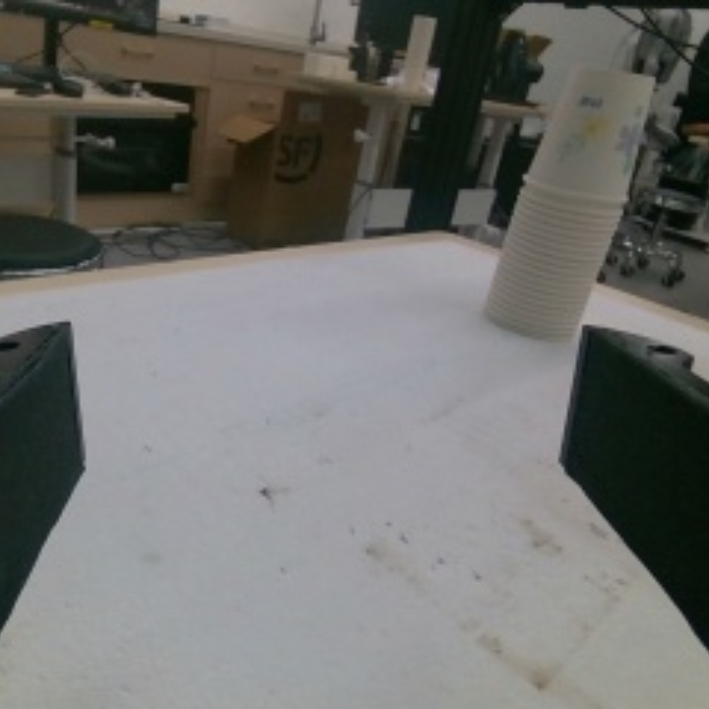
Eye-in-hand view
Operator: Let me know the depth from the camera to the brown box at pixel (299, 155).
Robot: 2.64 m
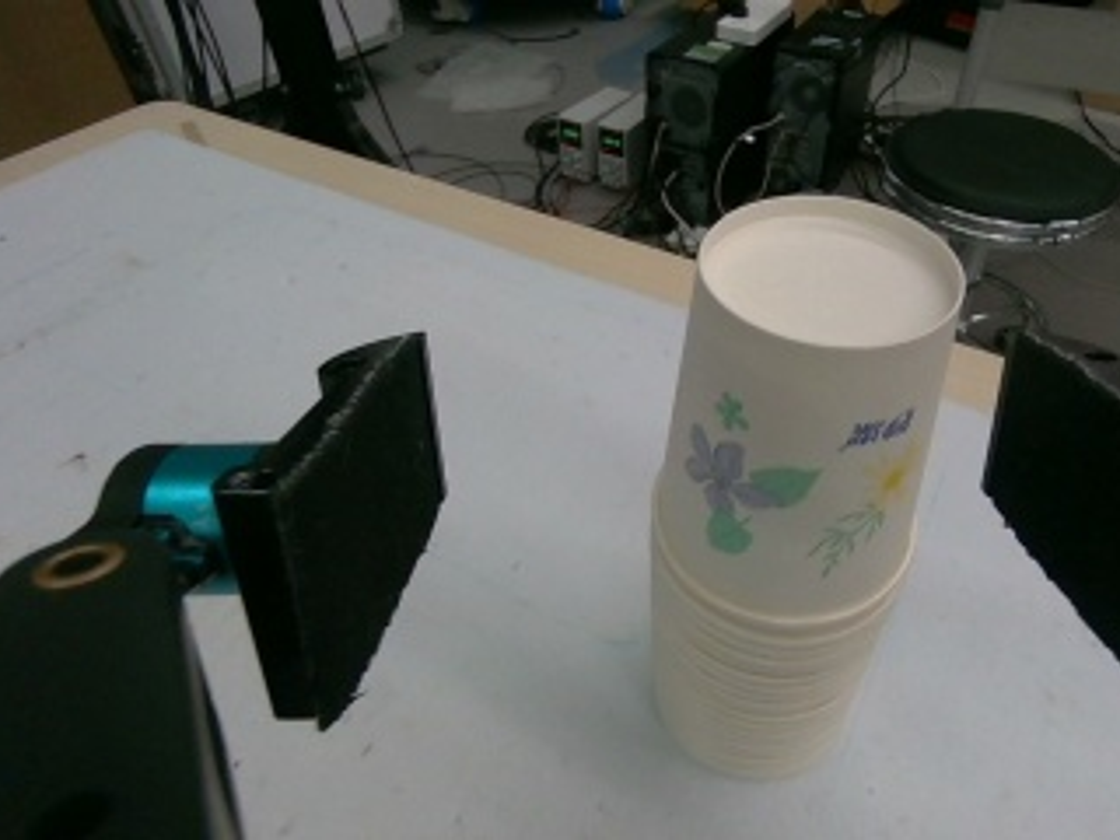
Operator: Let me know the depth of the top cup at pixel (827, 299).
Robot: 0.15 m
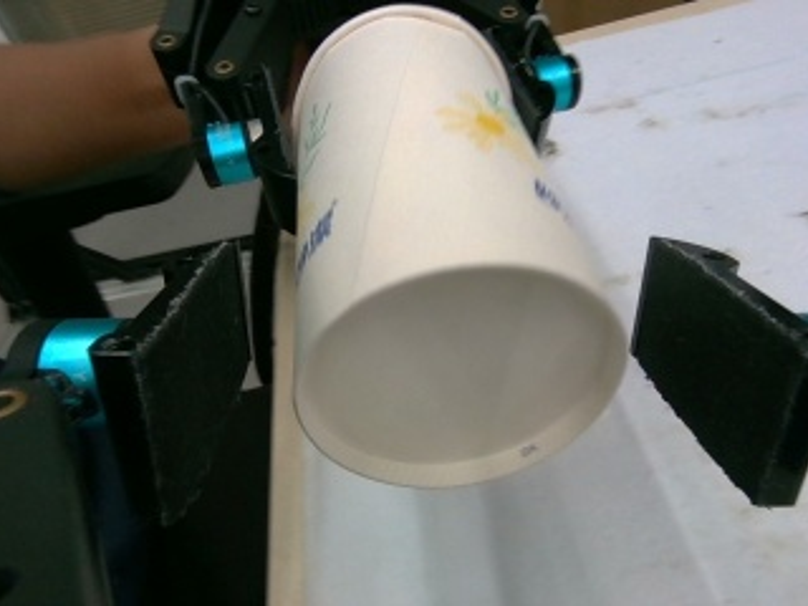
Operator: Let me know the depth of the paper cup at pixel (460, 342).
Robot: 0.08 m
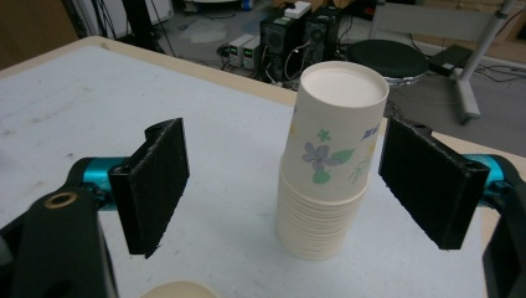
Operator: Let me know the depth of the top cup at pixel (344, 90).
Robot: 0.16 m
